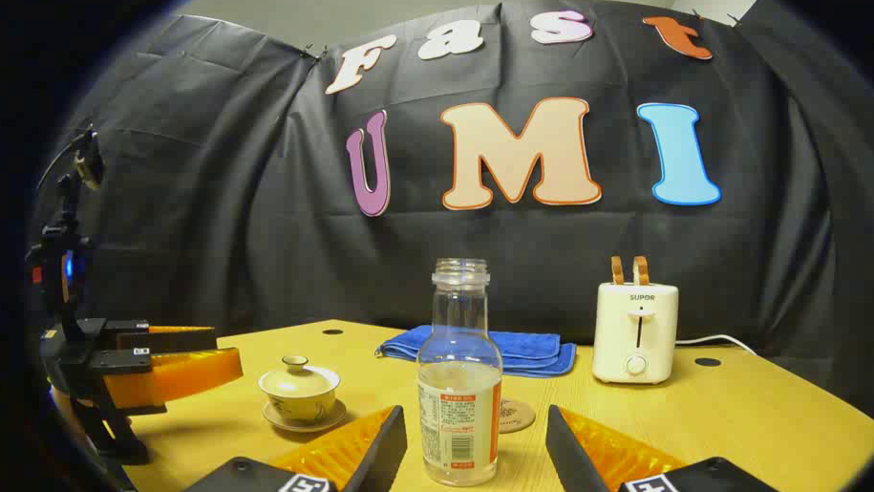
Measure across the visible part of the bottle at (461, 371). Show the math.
Physical size ≈ 5.6 cm
Edges: (416, 374), (501, 370)
Apparent size = √((501 − 416)² + (374 − 370)²) = 85 px
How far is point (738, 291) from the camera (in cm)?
50.8
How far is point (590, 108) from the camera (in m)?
0.59
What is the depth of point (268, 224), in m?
0.89
